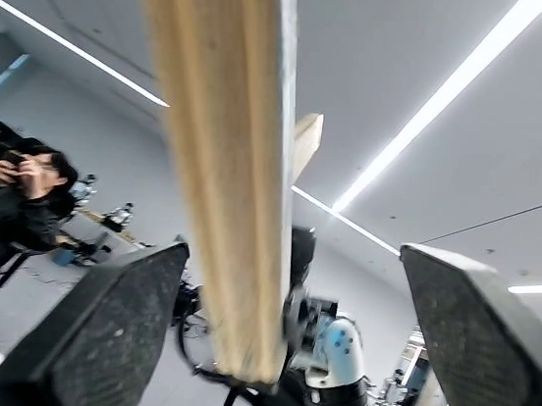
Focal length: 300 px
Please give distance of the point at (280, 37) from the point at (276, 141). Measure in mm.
35 millimetres
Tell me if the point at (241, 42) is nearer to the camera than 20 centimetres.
yes
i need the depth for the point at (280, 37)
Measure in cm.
The camera is 10.1 centimetres from the point at (280, 37).
